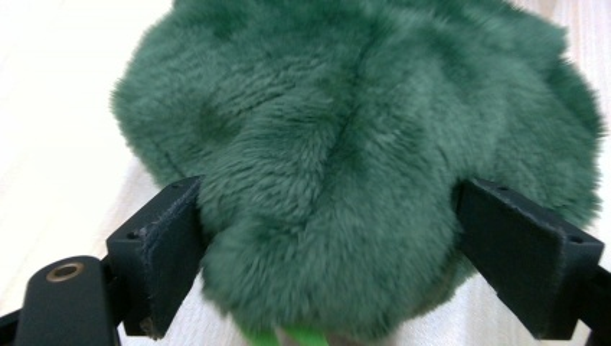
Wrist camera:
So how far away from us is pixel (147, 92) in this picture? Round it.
That's 10 centimetres.

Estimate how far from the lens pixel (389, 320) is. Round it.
The camera is 7 centimetres from pixel (389, 320).

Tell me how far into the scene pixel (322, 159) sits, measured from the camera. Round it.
I'd estimate 7 centimetres.

